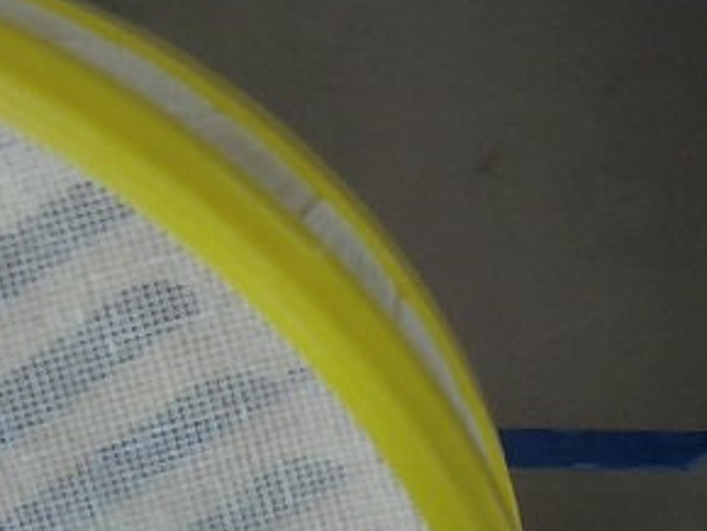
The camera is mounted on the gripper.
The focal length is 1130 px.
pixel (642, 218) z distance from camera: 254 mm.
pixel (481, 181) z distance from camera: 257 mm.
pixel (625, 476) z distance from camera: 265 mm.
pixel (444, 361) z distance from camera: 136 mm.
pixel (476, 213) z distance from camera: 259 mm.
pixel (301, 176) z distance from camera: 136 mm.
